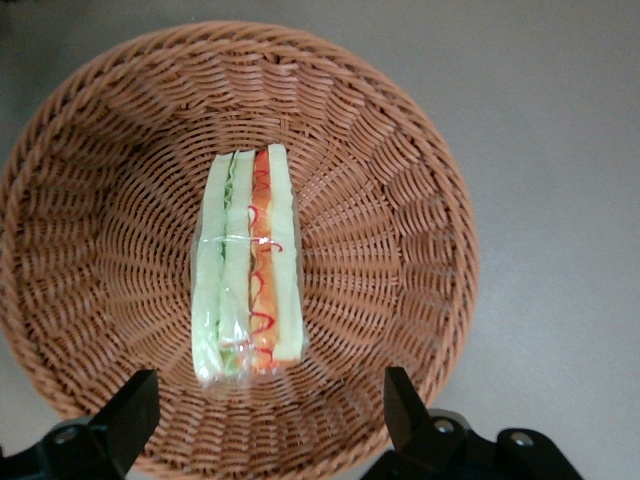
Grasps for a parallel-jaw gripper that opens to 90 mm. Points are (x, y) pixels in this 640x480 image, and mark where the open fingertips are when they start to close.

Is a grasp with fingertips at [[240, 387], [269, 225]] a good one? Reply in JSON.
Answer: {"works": false, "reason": "slips"}

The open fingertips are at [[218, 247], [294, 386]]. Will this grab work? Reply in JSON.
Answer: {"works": false, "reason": "slips"}

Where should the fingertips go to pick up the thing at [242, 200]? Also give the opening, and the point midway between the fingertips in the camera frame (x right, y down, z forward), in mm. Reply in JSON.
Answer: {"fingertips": [[171, 292], [323, 276]], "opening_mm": 76, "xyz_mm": [-37, 19, 191]}

